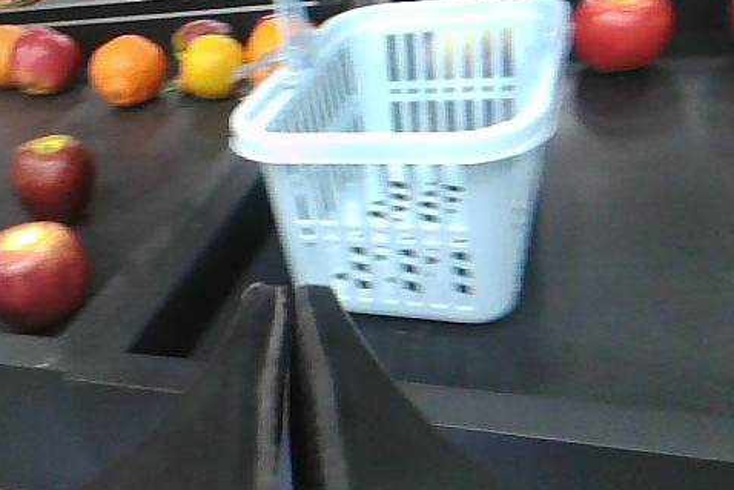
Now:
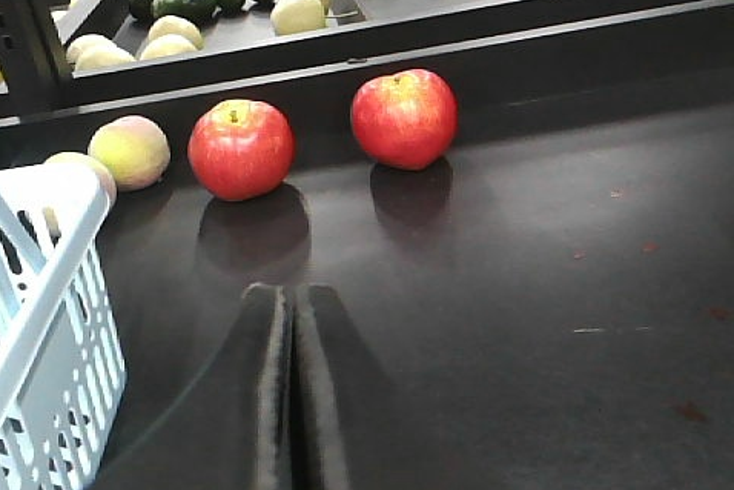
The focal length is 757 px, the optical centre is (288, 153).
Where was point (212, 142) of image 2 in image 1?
[598, 17]
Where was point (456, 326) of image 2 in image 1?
out of view
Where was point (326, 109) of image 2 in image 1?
[696, 6]
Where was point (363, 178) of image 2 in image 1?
[733, 67]
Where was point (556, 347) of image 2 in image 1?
out of view
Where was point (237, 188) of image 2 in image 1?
[617, 58]
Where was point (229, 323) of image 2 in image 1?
[619, 150]
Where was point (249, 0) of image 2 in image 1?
out of view
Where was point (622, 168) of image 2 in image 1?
out of view
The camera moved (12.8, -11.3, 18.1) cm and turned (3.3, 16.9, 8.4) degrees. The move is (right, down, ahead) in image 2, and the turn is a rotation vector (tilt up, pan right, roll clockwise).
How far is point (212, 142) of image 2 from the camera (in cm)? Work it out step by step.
Same point in image 1: (598, 17)
Lens distortion: small
Without the rotation = (598, 17) rotated by (-3.3, -16.9, -8.4) degrees = (340, 45)
Shift in x = 340 − 212 = 128 px
Pixels from centre = 340 − 288 = 52 px
Depth = (focal length × move right − pixels from centre × move ahead) ÷ shift = (757 × 12.8 − 52 × 18.1) ÷ 128 = (9689.6 − 941.2) ÷ 128 = 8748.4 ÷ 128 = 68.3 cm
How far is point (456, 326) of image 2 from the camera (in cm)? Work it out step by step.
Same point in image 1: out of view, so can't triangulate
Depth by eye ≈ 50.5 cm
